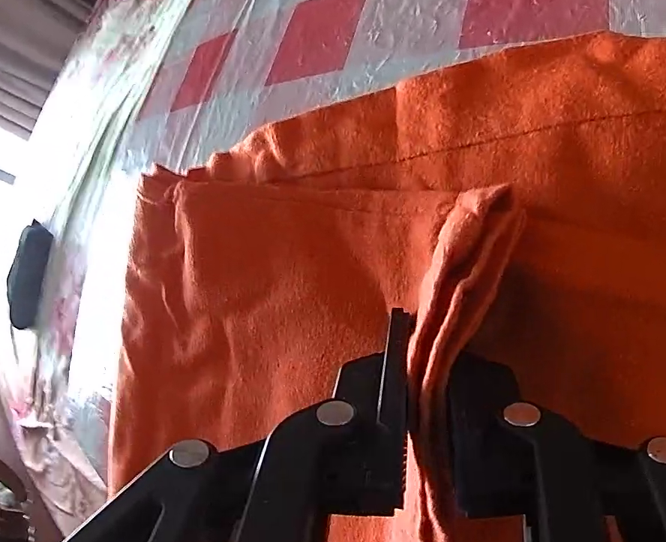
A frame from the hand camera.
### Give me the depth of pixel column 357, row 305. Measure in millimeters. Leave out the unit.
140

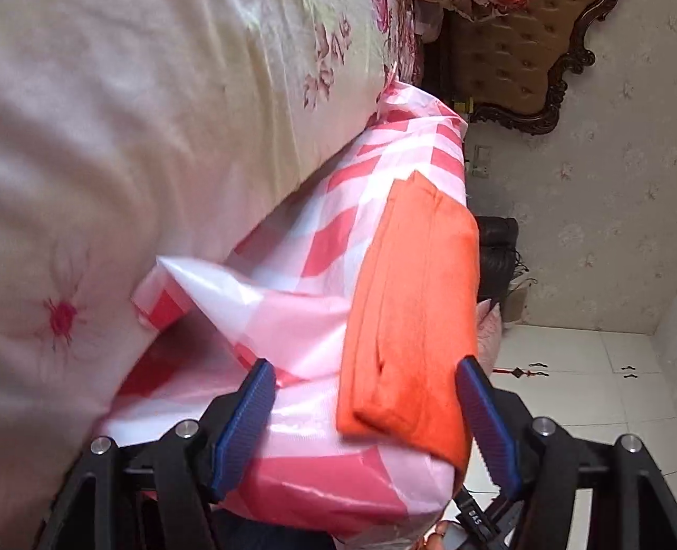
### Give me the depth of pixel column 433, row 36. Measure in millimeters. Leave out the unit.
1015

